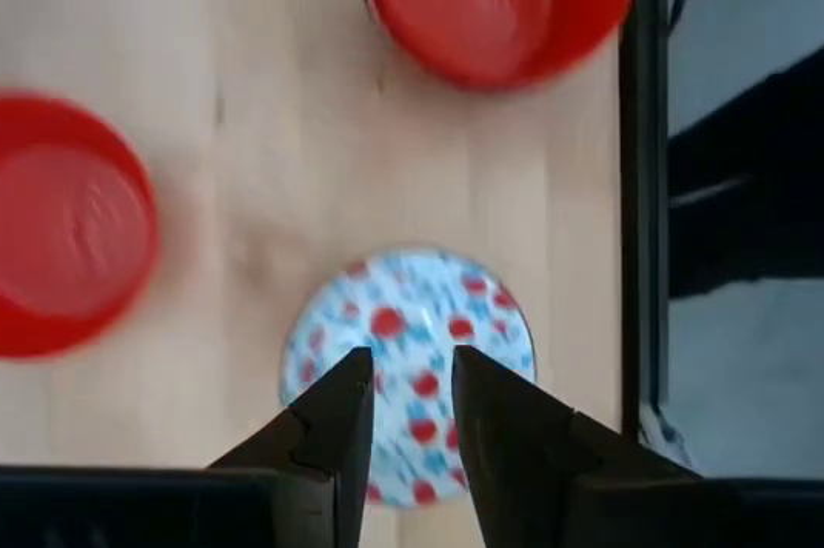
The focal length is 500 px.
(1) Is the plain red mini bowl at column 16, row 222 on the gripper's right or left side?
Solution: Confirmed: left.
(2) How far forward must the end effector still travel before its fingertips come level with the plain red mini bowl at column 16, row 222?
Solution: Roughly 5.7 inches ahead of the tips.
